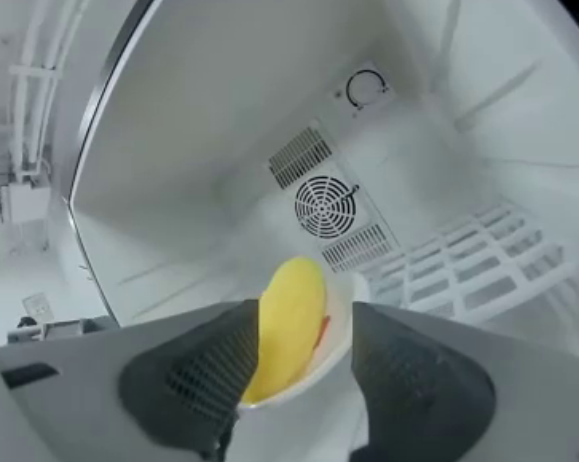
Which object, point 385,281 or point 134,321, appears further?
point 134,321

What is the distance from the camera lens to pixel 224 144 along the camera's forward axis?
29.0cm

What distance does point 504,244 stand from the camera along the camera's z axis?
13.0cm

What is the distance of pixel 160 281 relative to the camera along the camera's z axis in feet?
0.930

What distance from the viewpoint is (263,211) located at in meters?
0.353

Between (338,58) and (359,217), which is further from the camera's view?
(359,217)

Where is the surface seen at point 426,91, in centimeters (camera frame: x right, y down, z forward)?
(13.7, -13.3, 19.0)

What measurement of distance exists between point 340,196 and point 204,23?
22.4 cm

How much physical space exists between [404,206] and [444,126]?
99mm

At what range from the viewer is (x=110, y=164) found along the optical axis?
204 millimetres

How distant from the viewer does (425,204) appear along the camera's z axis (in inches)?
9.71

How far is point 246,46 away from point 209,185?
10.23 inches

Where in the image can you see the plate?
(338, 335)

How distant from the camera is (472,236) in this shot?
0.172m

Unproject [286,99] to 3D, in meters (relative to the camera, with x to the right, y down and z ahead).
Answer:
(-0.005, -0.156, 0.259)

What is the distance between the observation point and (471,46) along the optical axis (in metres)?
0.072

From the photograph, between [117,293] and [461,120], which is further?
[117,293]

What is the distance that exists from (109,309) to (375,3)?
0.401 m

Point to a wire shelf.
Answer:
(485, 244)
